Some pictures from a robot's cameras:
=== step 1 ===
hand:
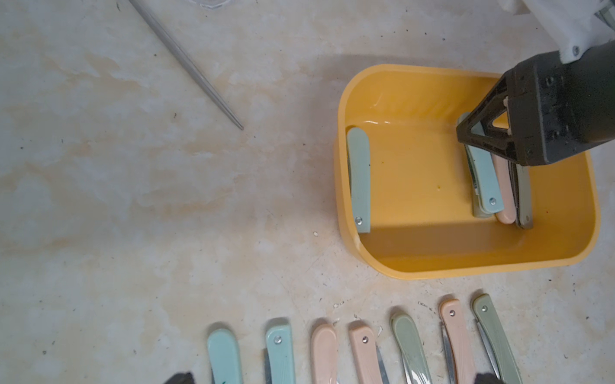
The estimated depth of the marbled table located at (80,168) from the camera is 24.6 centimeters.
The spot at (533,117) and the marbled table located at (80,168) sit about 33.4 centimeters from each other.
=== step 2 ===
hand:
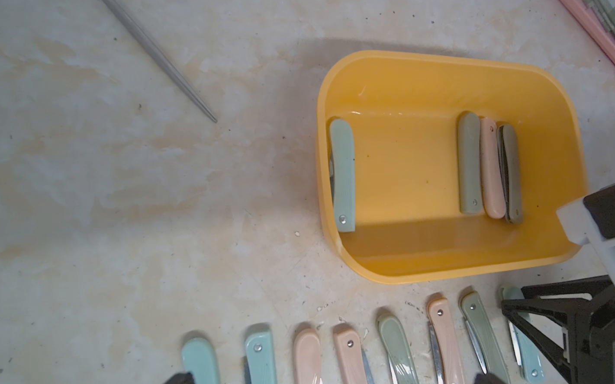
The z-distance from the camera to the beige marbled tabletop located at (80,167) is 23.0 centimeters.
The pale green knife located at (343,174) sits 25.8 centimeters from the camera.
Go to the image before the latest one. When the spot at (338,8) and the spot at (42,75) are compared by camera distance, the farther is the spot at (338,8).
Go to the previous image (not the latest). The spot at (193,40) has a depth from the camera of 28.5 centimeters.
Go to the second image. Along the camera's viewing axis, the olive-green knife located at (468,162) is 28.4 centimeters out.
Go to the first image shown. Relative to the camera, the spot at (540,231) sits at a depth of 28.0 centimeters.
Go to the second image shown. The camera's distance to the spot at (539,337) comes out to 23.6 centimeters.
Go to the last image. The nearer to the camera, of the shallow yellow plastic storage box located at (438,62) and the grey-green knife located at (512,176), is the shallow yellow plastic storage box.
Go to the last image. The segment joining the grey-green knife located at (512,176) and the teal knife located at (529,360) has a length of 17.1 centimeters.
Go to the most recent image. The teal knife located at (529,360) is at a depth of 26.7 centimeters.
